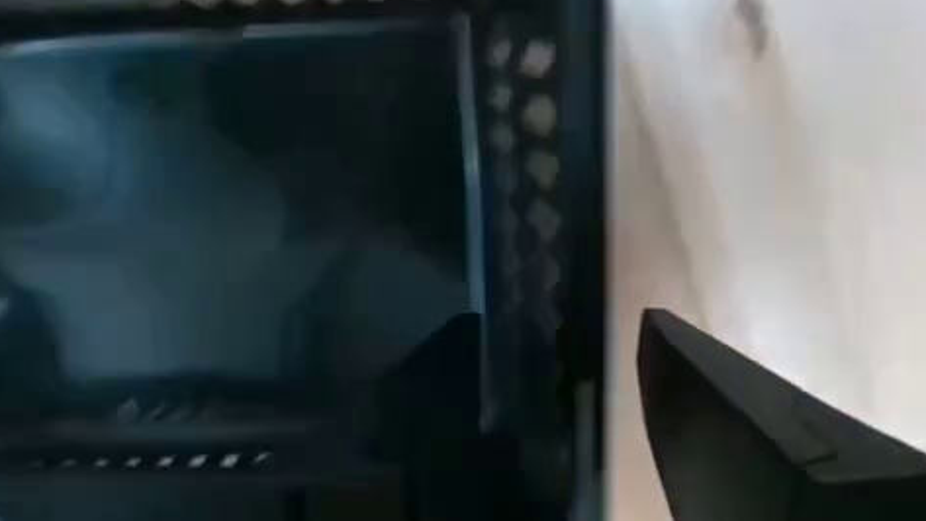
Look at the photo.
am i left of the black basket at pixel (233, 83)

No

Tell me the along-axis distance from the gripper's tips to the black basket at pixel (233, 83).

About 0.028 meters

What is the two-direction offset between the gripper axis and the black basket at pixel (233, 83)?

0.061 meters left, then 0.040 meters up

